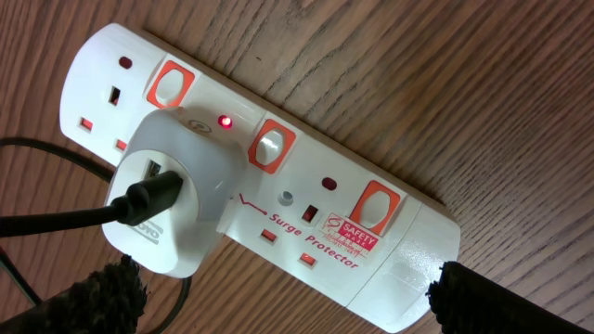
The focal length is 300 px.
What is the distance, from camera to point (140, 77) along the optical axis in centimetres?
13.9

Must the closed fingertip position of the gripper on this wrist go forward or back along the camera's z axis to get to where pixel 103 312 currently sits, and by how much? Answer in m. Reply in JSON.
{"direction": "back", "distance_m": 0.019}

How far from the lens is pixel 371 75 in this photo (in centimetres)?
14.1

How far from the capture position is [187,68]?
14.0cm

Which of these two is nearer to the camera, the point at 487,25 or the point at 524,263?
the point at 487,25

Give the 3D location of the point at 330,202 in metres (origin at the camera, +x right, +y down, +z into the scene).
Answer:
(0.016, 0.017, 0.135)

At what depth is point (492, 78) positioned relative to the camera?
0.131 metres

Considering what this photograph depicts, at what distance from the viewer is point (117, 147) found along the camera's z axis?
152mm

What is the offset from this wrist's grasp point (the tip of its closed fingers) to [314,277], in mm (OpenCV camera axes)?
(10, 20, 53)

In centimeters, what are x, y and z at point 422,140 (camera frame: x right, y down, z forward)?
(6.2, -1.2, 14.4)

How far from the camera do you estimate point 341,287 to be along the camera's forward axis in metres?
0.146

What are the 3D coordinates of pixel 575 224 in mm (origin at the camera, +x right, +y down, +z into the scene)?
(133, 28, 141)

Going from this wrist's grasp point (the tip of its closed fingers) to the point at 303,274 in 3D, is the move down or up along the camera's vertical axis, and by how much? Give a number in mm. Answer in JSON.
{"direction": "down", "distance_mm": 19}

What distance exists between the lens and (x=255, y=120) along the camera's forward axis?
13.7cm

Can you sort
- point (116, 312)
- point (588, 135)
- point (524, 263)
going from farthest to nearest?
point (524, 263), point (588, 135), point (116, 312)

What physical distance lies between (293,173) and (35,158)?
181mm

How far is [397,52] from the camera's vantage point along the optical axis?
136 millimetres

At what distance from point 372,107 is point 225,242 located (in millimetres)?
117

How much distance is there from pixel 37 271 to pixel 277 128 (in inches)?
9.09

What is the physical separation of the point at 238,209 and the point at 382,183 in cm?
6.8

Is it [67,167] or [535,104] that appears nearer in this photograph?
[535,104]

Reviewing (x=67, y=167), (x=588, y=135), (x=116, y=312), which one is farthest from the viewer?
(x=67, y=167)

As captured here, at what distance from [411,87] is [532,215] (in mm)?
86

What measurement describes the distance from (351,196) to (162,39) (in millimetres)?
126

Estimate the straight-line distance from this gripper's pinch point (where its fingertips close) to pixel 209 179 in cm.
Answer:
4.5

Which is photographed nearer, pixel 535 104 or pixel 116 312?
pixel 116 312

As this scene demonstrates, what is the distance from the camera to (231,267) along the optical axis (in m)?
0.189
